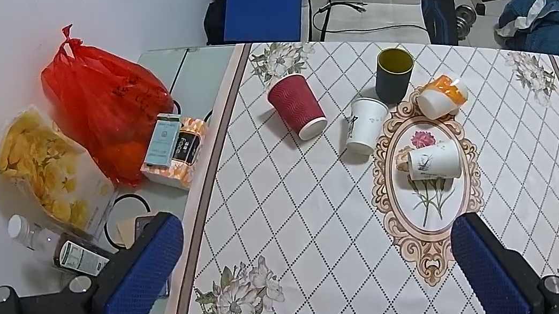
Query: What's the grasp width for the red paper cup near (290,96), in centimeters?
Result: 7.6 cm
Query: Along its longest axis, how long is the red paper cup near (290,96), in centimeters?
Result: 13.2 cm
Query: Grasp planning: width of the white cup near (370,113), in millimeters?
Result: 61 mm
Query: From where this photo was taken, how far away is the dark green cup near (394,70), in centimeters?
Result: 66.4 cm
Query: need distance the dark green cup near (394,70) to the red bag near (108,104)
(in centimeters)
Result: 58.0 cm
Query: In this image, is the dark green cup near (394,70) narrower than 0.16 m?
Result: yes
